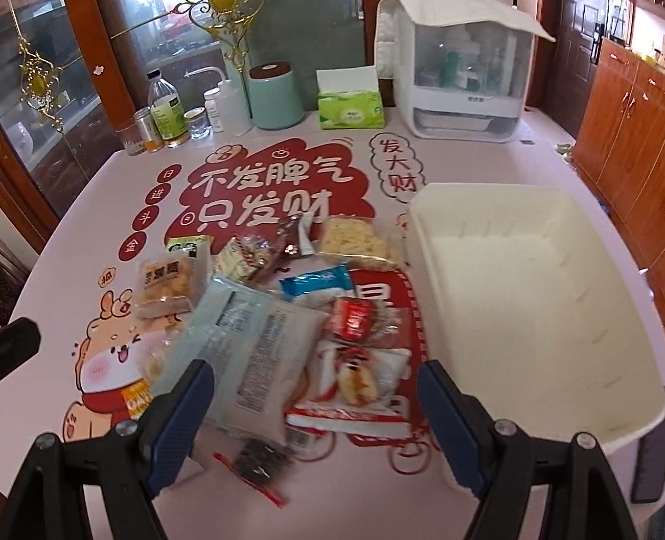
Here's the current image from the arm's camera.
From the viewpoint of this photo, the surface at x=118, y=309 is 36.0 centimeters away.
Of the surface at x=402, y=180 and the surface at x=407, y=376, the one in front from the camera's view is the surface at x=407, y=376.
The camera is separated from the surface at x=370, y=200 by 45.2 centimeters.
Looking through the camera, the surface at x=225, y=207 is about 46.8 centimeters away.
